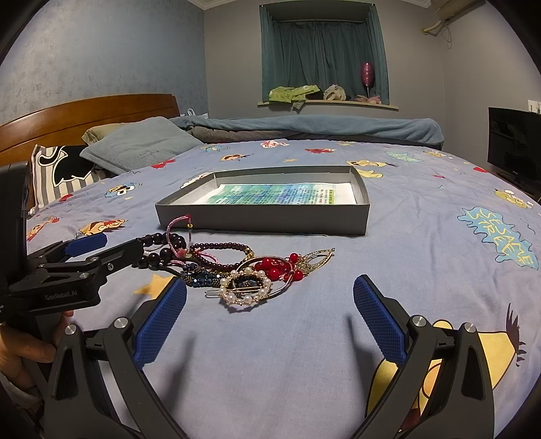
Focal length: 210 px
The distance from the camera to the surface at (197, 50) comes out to 5.8 feet.
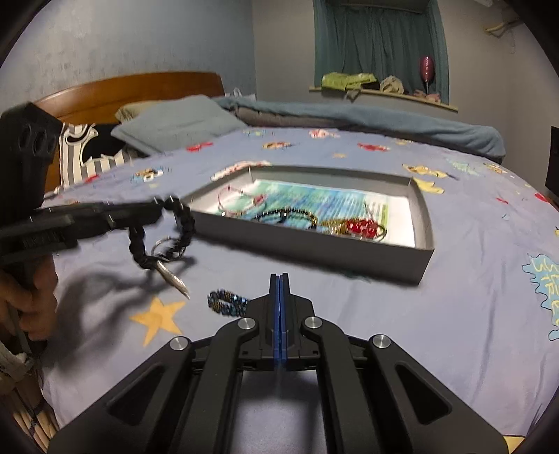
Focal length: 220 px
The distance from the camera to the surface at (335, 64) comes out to 6.3 feet.
